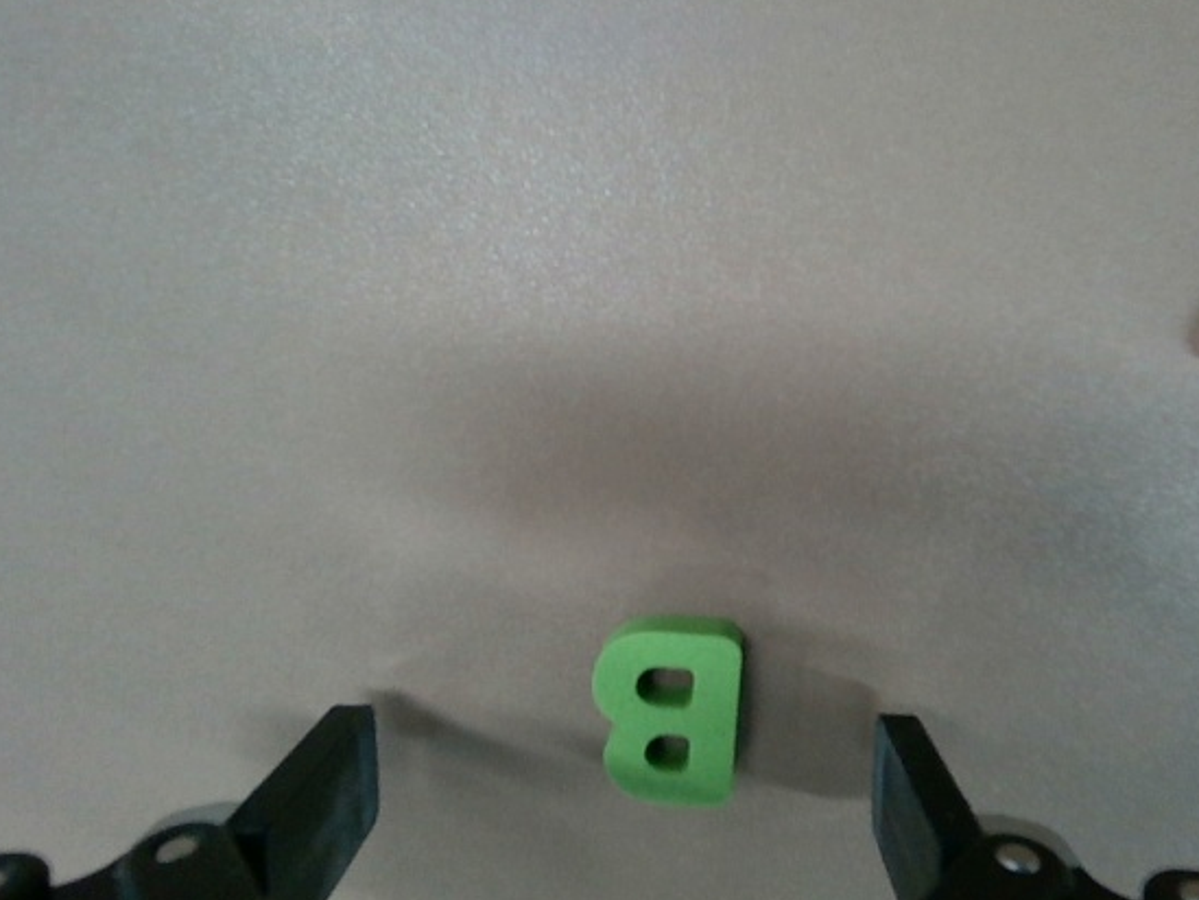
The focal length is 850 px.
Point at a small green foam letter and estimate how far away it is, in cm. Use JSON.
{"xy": [665, 676], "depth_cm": 14.7}
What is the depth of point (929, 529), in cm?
14.5
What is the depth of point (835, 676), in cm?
14.9
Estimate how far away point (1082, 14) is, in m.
0.134
